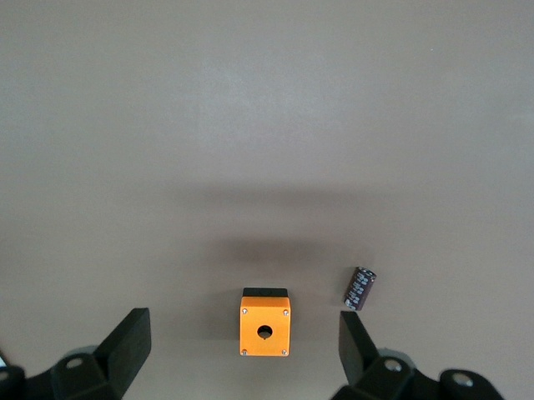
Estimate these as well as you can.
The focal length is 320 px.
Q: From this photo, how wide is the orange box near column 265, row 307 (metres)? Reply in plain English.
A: The physical width of the orange box near column 265, row 307 comes out to 0.070 metres.
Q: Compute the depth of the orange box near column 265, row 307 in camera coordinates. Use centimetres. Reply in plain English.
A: From the viewpoint of this photo, the orange box near column 265, row 307 is 45.8 centimetres away.
